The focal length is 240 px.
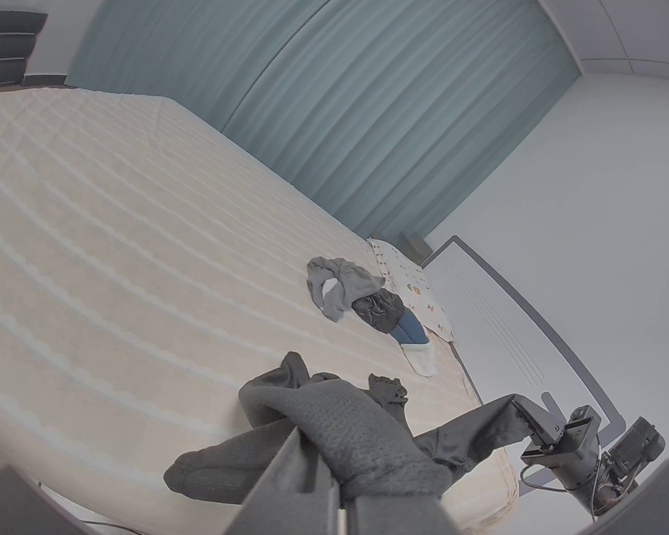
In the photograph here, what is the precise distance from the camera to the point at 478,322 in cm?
107.4

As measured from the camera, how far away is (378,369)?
1.924 feet

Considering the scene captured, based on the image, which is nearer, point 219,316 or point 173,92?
point 219,316

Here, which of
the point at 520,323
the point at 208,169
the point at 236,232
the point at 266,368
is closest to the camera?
the point at 266,368

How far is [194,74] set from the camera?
1198mm

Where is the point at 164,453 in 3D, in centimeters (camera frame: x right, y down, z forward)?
(-18.6, 19.9, 18.2)

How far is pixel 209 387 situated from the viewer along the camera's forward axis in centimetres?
28.1

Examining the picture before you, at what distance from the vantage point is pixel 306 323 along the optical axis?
530 millimetres

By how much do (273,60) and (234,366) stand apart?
1.721 meters

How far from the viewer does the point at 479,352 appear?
0.979 metres

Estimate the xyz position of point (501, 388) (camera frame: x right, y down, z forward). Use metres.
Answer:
(0.693, 0.500, 0.796)

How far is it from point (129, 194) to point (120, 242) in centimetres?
15.5

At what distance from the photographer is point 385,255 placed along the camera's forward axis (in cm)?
137.4

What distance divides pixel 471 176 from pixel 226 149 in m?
1.727

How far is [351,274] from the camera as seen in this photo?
679mm

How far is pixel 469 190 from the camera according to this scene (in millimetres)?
1725

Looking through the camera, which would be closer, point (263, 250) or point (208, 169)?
point (263, 250)

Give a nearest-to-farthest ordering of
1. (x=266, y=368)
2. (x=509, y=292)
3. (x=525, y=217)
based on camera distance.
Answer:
(x=266, y=368), (x=509, y=292), (x=525, y=217)

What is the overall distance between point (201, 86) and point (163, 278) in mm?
1632

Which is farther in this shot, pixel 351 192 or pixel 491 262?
pixel 351 192

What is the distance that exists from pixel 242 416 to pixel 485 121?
2.141m

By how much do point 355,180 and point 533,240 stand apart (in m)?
1.200

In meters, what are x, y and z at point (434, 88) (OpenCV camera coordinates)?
(0.674, -1.225, 1.333)
